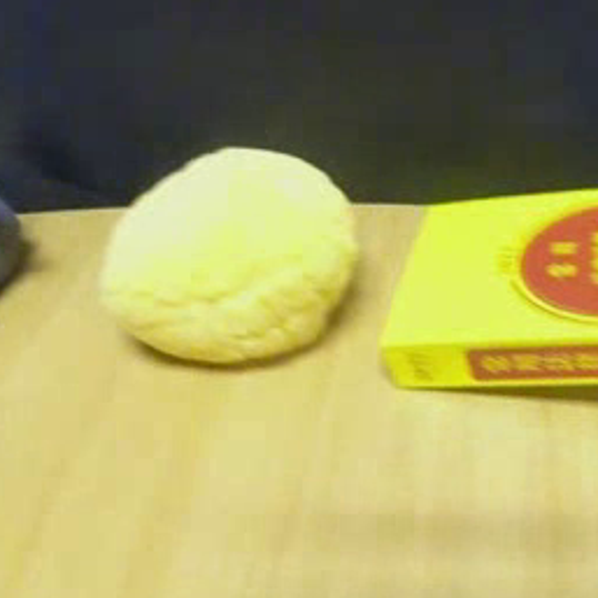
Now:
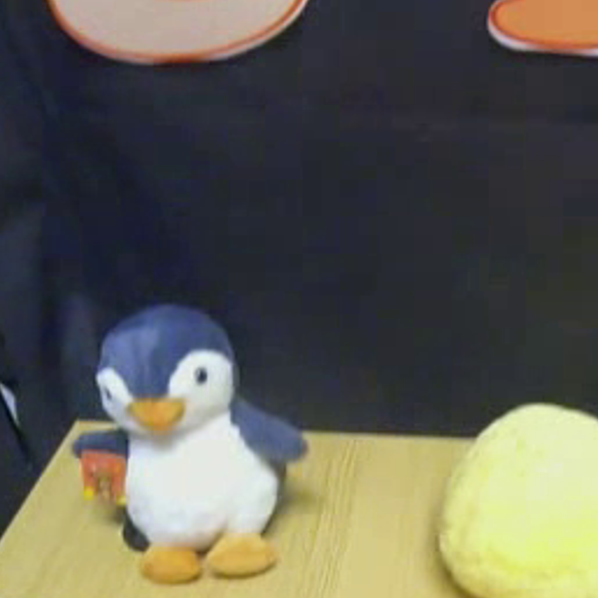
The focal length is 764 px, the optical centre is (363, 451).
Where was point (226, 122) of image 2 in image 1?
out of view
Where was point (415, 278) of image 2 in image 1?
[168, 59]
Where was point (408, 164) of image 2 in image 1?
out of view
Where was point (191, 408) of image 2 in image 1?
out of view
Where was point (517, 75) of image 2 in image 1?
out of view
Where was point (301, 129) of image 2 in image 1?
out of view
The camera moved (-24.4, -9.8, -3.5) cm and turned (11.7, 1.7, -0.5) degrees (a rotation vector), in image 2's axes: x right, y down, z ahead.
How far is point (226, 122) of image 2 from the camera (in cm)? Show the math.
In image 1: out of view, so can't triangulate
Estimated depth ≈ 63.1 cm
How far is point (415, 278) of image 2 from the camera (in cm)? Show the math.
In image 1: (168, 59)
Lens distortion: too large to triangulate
Estimated depth ≈ 70.1 cm
